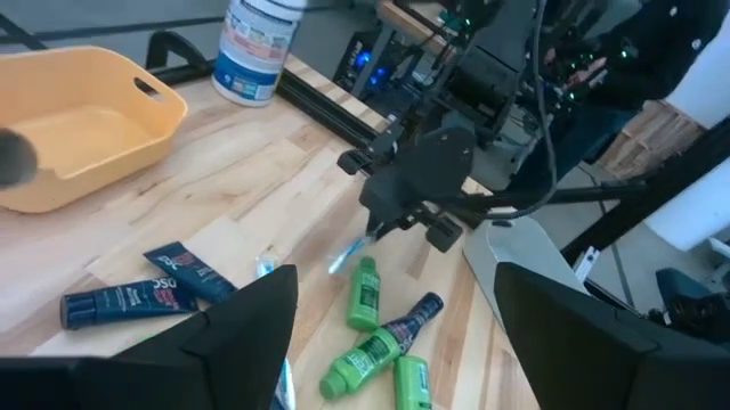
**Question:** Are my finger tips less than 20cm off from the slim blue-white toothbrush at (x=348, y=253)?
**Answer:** No

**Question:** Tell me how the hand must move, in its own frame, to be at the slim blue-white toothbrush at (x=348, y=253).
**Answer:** 3.7cm to the left; 17.6cm down; 36.0cm forward

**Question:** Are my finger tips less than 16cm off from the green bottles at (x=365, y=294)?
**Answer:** No

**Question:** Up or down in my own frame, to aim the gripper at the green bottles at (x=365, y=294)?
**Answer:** Down

